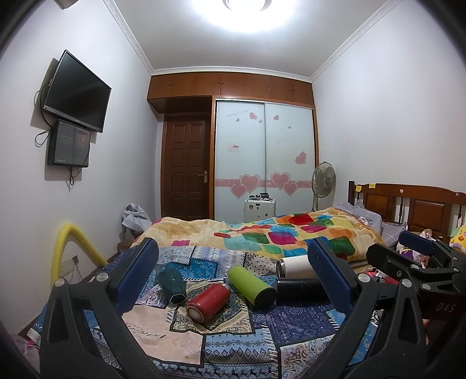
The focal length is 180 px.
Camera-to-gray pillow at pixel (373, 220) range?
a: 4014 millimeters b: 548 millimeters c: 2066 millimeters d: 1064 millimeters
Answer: d
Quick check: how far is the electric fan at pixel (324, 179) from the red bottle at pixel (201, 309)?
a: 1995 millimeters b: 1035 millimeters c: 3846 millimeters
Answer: a
